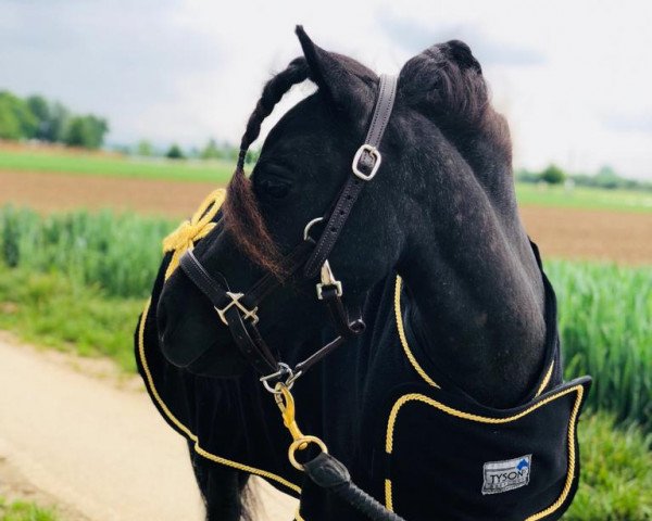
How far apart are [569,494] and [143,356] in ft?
5.49

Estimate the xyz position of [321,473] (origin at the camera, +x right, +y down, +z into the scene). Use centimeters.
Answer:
(-1, 53, 184)

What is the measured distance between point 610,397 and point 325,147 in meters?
3.46

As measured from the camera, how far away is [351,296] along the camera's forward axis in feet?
5.89

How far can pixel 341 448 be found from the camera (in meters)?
2.00

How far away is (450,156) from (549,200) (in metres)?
55.7

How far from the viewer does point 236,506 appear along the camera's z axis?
2875 millimetres

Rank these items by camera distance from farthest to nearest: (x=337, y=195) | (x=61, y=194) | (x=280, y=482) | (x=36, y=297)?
1. (x=61, y=194)
2. (x=36, y=297)
3. (x=280, y=482)
4. (x=337, y=195)

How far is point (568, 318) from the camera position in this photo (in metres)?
4.99

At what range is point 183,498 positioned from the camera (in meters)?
3.77

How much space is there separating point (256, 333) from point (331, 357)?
13.6 inches

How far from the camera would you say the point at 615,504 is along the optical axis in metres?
3.42

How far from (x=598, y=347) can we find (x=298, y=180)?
3.40 m

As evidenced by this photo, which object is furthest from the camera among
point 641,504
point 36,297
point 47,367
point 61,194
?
point 61,194

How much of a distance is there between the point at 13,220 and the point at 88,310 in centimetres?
320

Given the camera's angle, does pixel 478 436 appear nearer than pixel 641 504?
Yes

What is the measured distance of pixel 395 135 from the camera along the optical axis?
1.75 m

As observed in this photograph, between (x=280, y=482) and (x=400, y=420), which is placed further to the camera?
(x=280, y=482)

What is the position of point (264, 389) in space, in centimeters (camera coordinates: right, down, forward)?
(-19, 40, 230)

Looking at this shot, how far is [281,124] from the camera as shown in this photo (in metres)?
1.76

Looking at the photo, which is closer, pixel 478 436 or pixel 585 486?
pixel 478 436

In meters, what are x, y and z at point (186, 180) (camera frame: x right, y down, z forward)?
(-9.41, -5.38, 49.59)

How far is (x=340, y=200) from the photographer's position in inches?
66.3
